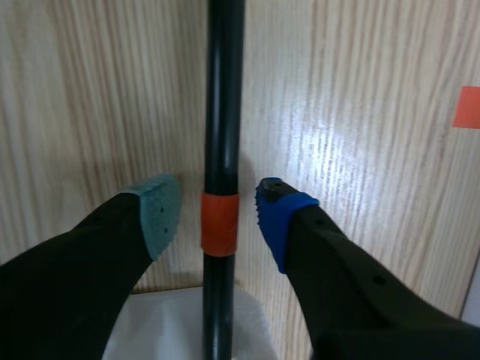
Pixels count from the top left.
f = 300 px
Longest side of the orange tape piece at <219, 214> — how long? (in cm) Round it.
2
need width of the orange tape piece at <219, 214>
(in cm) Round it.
1
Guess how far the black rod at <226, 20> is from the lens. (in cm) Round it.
8
